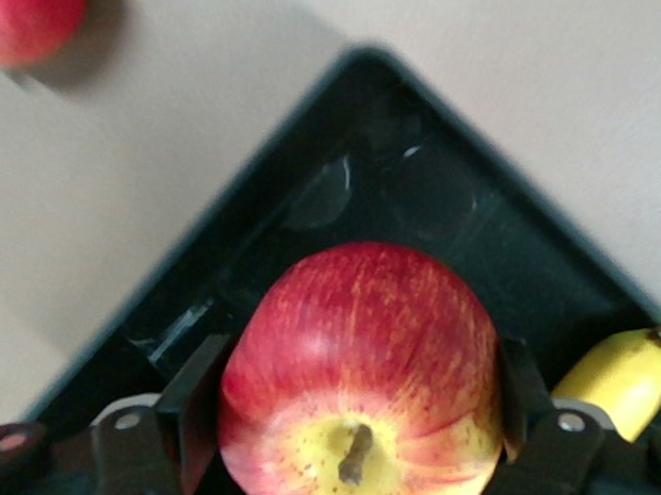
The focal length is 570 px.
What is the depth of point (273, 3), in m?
0.288
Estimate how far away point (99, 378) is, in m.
0.266
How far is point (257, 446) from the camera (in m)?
0.127
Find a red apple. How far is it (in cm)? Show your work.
Pixel: (361, 341)
Edges: (222, 375), (499, 375)
Apparent span = 499 - 222 = 277 px
Actual span ≈ 6.6 cm
Distance = focal length × actual span / apparent span = 570 × 6.6 / 277 = 13.6 cm
